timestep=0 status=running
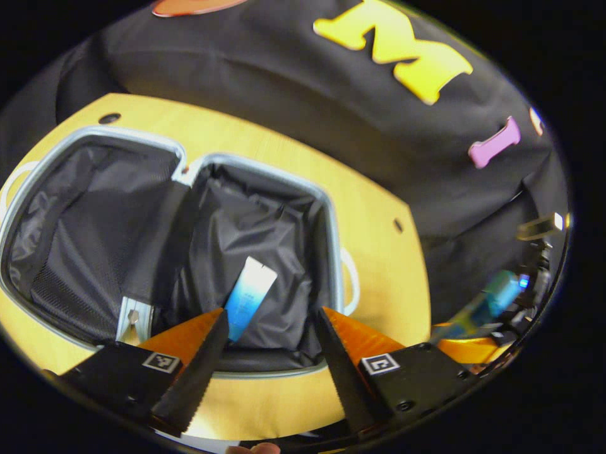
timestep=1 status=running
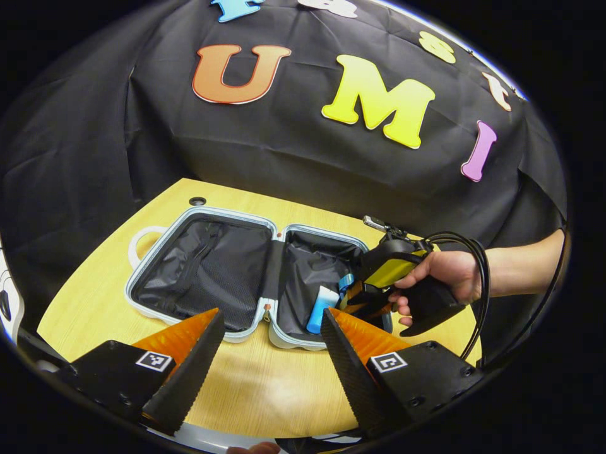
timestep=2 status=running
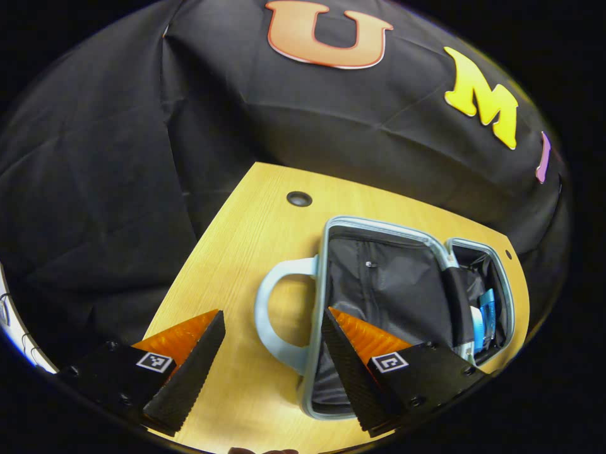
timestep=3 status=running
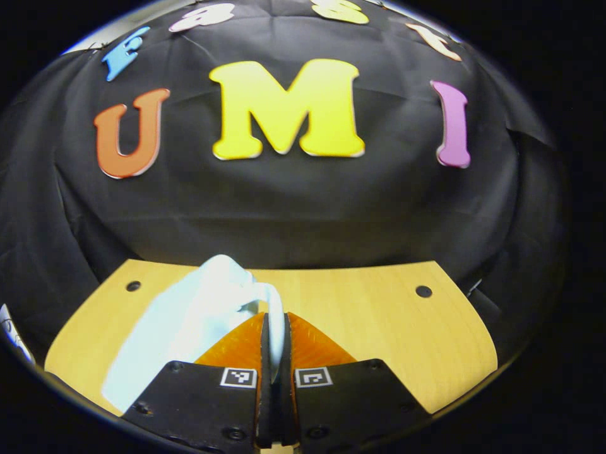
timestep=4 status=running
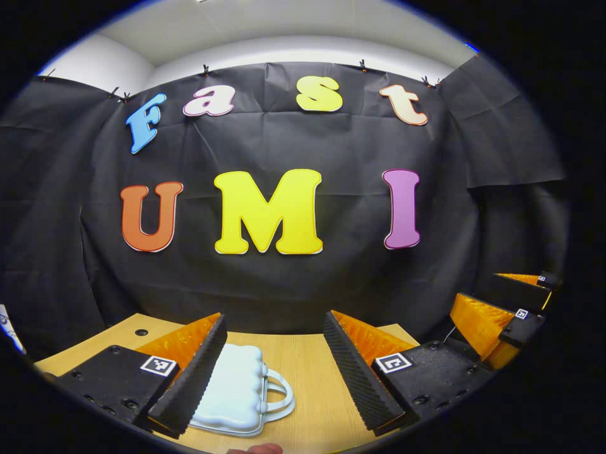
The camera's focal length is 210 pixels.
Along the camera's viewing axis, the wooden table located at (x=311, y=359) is 46 centimeters out.
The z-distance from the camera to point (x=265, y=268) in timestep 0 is 27 centimeters.
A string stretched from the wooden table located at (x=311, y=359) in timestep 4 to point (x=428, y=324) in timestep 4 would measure 50 centimeters.
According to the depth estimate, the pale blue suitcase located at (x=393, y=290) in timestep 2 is 24 centimeters from the camera.
